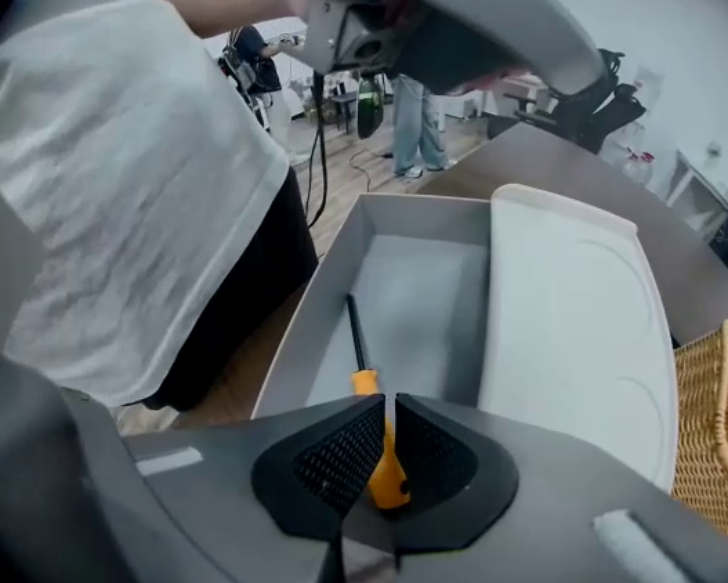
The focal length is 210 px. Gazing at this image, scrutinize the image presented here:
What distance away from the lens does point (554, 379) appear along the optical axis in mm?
73

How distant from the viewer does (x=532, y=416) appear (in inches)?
2.71

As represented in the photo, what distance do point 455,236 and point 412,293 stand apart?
73mm

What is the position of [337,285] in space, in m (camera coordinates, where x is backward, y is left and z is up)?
(-0.180, 0.023, 0.005)

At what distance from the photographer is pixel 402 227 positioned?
20.4 centimetres

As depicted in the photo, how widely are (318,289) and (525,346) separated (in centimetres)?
14.1

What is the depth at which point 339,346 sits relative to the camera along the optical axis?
6.87 inches

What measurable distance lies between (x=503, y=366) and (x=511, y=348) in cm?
1.1

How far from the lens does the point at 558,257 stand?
0.337 feet

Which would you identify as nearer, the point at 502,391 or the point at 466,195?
the point at 502,391

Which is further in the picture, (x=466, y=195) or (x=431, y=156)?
(x=431, y=156)

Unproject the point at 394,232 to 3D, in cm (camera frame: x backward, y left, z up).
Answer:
(-21.5, -3.1, 6.2)

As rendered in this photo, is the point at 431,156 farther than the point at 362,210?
Yes

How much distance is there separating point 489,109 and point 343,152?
2.125m

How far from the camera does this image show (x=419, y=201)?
0.171m

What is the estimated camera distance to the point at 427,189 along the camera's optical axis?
26.2 cm

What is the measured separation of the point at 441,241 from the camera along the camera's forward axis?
20.1 cm
